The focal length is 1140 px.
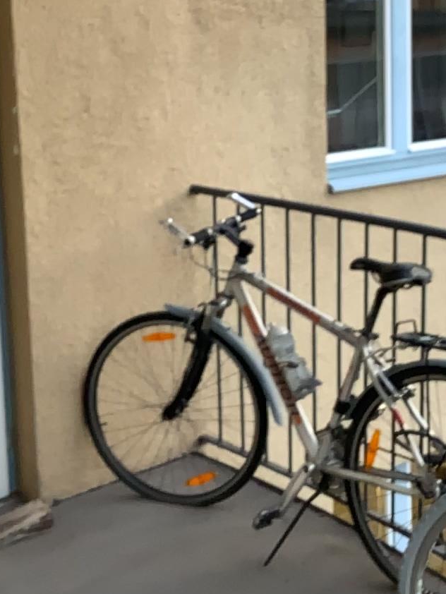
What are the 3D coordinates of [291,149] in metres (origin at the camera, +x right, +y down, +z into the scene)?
(0.27, -0.58, 4.44)

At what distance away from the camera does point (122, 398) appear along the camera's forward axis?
4134 mm

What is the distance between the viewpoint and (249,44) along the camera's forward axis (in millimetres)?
4260

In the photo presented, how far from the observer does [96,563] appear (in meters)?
3.58

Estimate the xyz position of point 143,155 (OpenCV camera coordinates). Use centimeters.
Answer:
(-28, -51, 404)

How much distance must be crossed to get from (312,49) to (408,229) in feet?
4.82

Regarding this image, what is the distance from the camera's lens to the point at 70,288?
3.95 meters

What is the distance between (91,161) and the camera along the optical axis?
12.9 feet

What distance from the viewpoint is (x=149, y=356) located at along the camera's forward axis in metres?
4.11

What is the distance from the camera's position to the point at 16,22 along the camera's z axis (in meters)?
3.64

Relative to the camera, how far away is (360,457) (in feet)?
11.8

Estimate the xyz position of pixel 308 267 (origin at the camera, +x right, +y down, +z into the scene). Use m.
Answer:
(0.32, -0.11, 4.28)

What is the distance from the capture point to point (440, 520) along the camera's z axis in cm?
275
